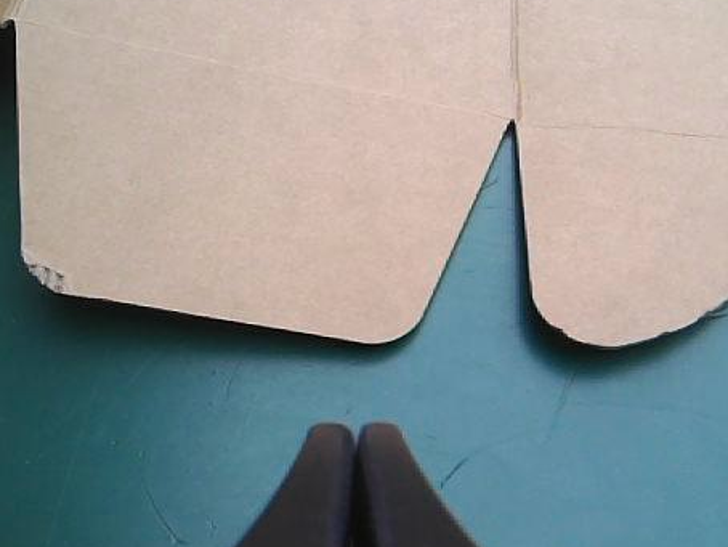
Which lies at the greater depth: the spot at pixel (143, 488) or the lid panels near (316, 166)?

Checking the spot at pixel (143, 488) against the lid panels near (316, 166), the farther from the camera turns out to be the lid panels near (316, 166).

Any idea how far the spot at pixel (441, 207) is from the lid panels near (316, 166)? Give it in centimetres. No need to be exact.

From the spot at pixel (441, 207) to the lid panels near (316, 166) it is 5 cm.

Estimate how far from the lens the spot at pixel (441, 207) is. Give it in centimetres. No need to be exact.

Judging by eye, the spot at pixel (441, 207) is 27 cm from the camera.

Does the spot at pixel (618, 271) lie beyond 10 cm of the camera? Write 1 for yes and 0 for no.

1

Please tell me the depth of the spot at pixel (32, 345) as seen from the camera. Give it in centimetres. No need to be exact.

The z-distance from the camera to the spot at pixel (32, 345) is 25 cm.

